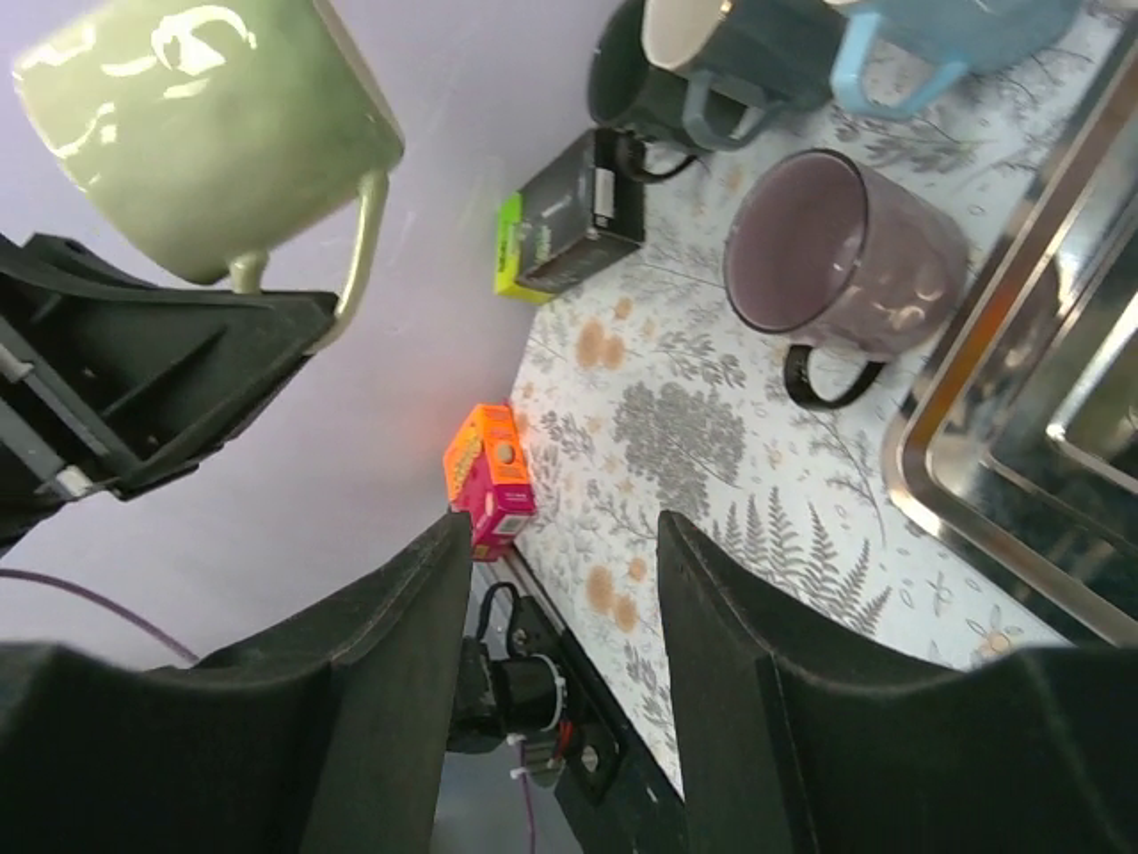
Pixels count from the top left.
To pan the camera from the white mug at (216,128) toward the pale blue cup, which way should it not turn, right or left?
left
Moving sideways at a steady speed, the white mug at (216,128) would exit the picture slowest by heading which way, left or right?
right
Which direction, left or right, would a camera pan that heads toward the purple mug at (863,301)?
right
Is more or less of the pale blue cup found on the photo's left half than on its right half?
less
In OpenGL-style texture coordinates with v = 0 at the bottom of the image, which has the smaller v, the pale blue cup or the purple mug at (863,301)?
the purple mug
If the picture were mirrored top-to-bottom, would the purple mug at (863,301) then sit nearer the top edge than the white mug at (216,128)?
yes
